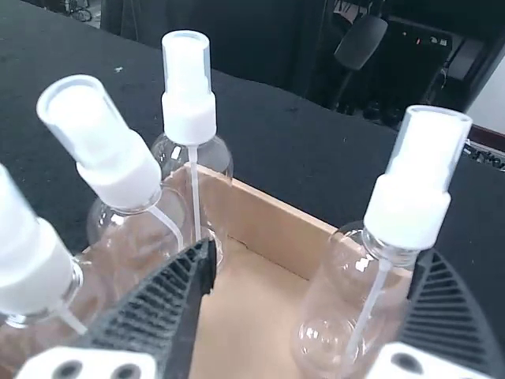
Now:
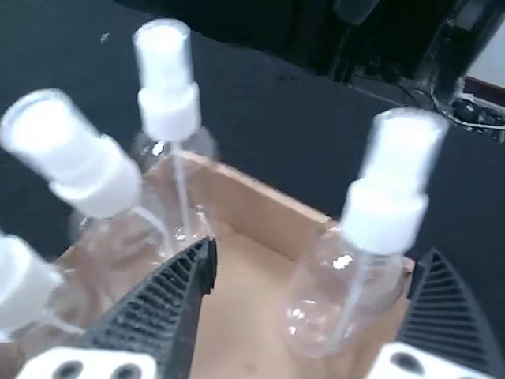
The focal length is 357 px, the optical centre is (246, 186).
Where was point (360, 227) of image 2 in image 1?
[381, 222]
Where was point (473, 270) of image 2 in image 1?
[491, 291]
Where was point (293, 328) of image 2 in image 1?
[306, 348]
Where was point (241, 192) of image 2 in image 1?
[254, 206]
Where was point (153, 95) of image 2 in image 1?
[176, 98]
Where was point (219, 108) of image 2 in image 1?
[230, 133]
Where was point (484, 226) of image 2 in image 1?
[498, 247]
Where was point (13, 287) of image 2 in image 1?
[35, 267]
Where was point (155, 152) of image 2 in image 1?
[174, 157]
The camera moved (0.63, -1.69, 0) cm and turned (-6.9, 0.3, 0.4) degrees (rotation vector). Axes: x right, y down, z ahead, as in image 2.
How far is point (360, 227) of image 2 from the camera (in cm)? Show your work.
Match in image 1: (381, 222)
Lens distortion: small
Without the rotation = (381, 222) rotated by (6.9, -0.3, -0.4) degrees = (378, 178)
Parallax in y = 178 - 227 = -49 px
Pixels from centre = 178 - 186 = -8 px
Depth = (focal length * move down - pixels from centre * move ahead) / parallax = (357 * (-1.69) - (-8) * 0) / (-49) = (-603.33 - 0) / (-49) = -603.33 / (-49) = 12.3 cm
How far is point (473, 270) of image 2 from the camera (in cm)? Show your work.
Match in image 1: (491, 291)
Lens distortion: small
Without the rotation = (491, 291) rotated by (6.9, -0.3, -0.4) degrees = (482, 244)
Parallax in y = 244 - 270 = -26 px
Pixels from centre = 244 - 186 = 58 px
Depth = (focal length * move down - pixels from centre * move ahead) / parallax = (357 * (-1.69) - 58 * 0) / (-26) = (-603.33 - 0) / (-26) = -603.33 / (-26) = 23.2 cm
